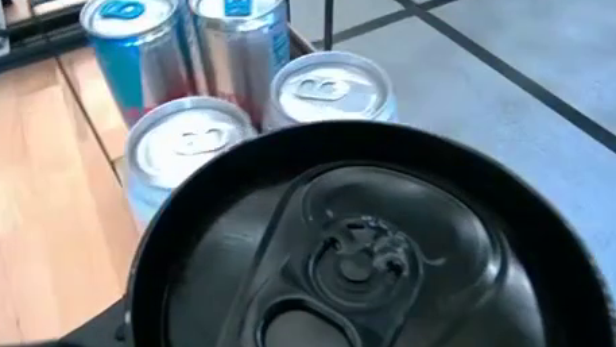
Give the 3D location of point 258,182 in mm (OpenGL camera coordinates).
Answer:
(-9, -2, -77)

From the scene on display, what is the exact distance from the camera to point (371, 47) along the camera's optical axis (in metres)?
1.86

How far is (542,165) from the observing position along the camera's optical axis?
142.7cm

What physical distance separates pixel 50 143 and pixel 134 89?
23.8cm

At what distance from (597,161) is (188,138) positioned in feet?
5.18

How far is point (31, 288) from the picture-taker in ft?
1.04

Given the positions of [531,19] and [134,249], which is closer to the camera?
[134,249]

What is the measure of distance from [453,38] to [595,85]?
1.804 feet

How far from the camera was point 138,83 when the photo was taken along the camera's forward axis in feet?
0.78

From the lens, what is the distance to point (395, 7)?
2077 mm

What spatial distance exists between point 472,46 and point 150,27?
6.079ft

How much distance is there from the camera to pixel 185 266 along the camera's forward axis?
70mm

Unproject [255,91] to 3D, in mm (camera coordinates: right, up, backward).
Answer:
(-31, 47, -254)

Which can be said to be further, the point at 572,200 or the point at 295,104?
the point at 572,200

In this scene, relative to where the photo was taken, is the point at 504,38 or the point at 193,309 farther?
the point at 504,38

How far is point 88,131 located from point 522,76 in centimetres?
168.7

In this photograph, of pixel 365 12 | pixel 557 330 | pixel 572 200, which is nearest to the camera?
pixel 557 330

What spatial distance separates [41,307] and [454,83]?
64.57 inches

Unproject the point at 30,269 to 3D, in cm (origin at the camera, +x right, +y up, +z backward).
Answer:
(-21.9, -7.5, -32.6)

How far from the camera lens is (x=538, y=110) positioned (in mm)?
1598

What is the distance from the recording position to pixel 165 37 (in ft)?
0.75

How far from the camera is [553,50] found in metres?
1.83

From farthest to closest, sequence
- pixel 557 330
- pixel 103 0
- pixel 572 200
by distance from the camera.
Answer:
pixel 572 200, pixel 103 0, pixel 557 330
